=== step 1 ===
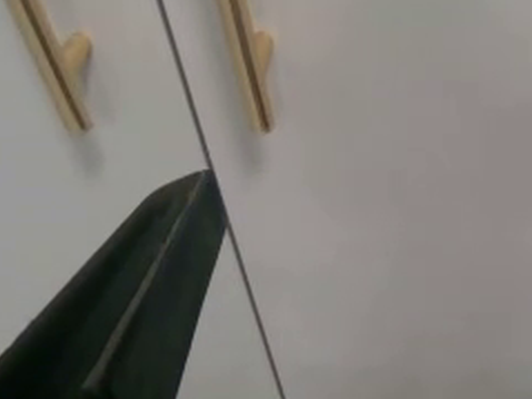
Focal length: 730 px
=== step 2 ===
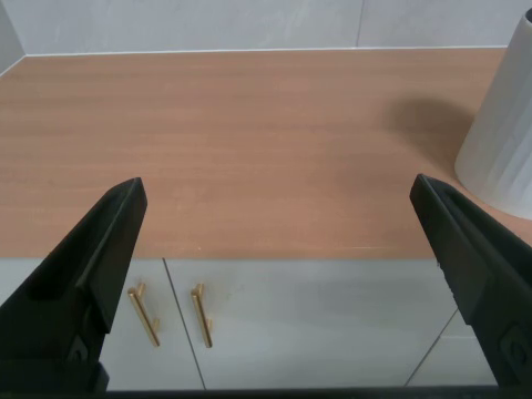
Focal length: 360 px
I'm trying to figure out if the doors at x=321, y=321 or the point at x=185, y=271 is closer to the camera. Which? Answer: point at x=185, y=271
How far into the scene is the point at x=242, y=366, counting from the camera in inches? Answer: 27.0
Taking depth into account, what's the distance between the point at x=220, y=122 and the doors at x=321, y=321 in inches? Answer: 13.8
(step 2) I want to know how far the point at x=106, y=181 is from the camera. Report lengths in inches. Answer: 19.3
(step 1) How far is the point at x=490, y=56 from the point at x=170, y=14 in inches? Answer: 4.8
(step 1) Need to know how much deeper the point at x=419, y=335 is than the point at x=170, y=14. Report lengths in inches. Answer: 4.8
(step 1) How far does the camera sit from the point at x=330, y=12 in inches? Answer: 10.6
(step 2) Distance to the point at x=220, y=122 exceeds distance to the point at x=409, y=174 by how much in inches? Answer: 3.7
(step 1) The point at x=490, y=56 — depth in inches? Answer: 10.6
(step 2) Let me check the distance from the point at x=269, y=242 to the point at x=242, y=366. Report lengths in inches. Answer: 15.3
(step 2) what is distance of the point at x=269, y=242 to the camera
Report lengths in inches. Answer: 16.2
